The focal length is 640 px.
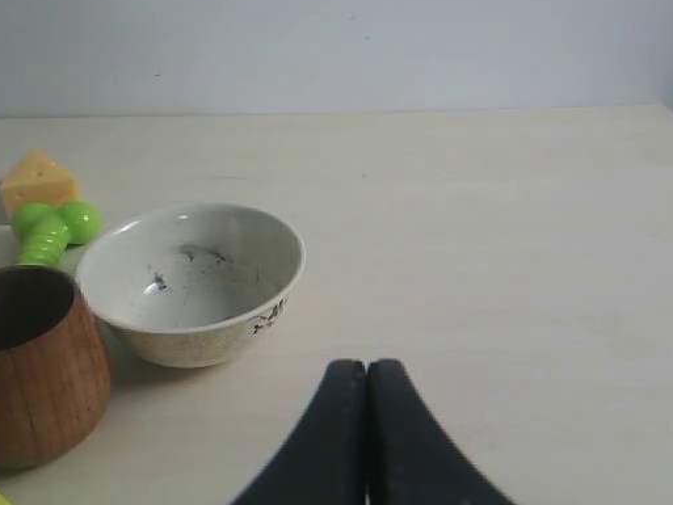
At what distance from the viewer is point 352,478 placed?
0.079 meters

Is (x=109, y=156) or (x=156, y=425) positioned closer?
(x=156, y=425)

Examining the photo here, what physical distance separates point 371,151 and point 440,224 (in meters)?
0.131

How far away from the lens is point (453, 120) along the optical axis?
2.087ft

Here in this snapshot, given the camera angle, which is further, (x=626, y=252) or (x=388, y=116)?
(x=388, y=116)

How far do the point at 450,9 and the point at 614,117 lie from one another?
0.202 metres

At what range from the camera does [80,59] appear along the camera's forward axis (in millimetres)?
620

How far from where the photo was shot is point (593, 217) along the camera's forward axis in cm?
48.5

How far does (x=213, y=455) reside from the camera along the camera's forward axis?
308mm

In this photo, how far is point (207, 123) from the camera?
61.8 centimetres

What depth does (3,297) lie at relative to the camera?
309 millimetres

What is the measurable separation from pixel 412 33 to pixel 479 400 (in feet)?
1.326

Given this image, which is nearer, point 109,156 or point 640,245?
point 640,245

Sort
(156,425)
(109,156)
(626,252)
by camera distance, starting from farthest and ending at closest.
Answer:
(109,156)
(626,252)
(156,425)

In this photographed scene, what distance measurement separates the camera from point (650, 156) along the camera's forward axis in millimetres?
574

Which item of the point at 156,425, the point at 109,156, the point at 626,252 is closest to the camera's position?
the point at 156,425

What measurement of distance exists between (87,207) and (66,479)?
0.715ft

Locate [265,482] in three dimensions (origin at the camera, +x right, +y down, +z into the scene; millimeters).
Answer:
(-8, 27, 78)

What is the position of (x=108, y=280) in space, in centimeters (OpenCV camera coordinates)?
(-12.7, 1.5, 36.7)

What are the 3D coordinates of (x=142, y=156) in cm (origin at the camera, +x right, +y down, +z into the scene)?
(-16.7, -8.3, 56.1)

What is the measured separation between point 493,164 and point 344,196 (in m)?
0.143

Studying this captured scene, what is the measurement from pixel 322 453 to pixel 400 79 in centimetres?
59.9

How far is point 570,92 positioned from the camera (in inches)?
26.09
